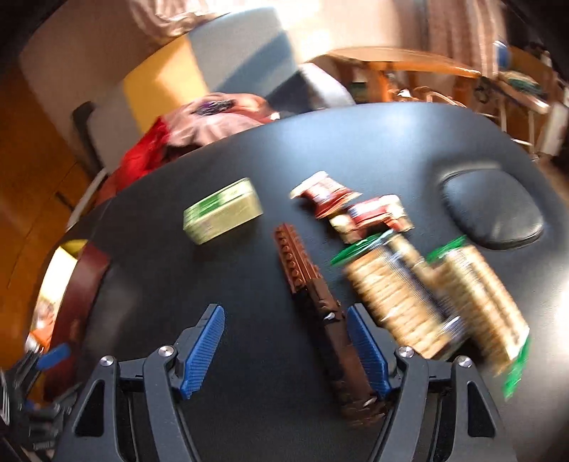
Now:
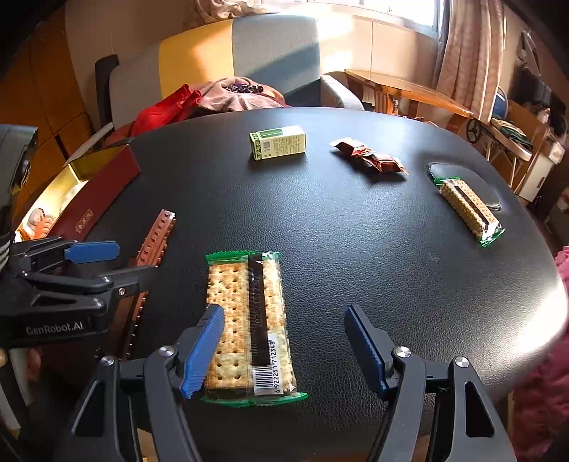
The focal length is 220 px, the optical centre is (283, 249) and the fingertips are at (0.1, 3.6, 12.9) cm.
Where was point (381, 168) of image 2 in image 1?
[364, 233]
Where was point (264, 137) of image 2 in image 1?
[203, 213]
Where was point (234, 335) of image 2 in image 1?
out of view
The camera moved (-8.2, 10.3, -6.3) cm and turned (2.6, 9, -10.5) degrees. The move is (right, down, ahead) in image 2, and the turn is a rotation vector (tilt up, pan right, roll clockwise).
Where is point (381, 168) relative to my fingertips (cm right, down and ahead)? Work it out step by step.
In image 1: (364, 233)
Lens distortion: too large to triangulate
Depth ≈ 23.8 cm
Right of the camera ≈ 12.0 cm
Down from the camera ≈ -10.0 cm
Offset = (right, down, depth) - fingertips = (12.0, -10.0, 23.8) - (0.1, 3.6, 12.9) = (11.9, -13.6, 10.9) cm
Between the fingers? no
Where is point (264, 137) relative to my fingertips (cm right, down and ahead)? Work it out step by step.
In image 1: (203, 213)
Lens distortion: small
With the camera's turn undone = (203, 213) rotated by (-2.6, -9, 10.5) degrees = (170, 203)
Parallax in x = 170 - 264 = -94 px
Pixels from centre = 170 - 283 = -113 px
Depth = (focal length · move right - pixels from centre · move ahead) / parallax = (220 · (-8.2) - (-113) · (-6.3)) / (-94) = (-1804 - 711.9) / (-94) = -2515.9 / (-94) = 26.8 cm
Right of the camera ≈ -2.6 cm
Down from the camera ≈ -15.2 cm
Offset = (right, down, depth) - fingertips = (-2.6, -15.2, 26.8) - (0.1, 3.6, 12.9) = (-2.7, -18.8, 13.9) cm
Between the fingers? no
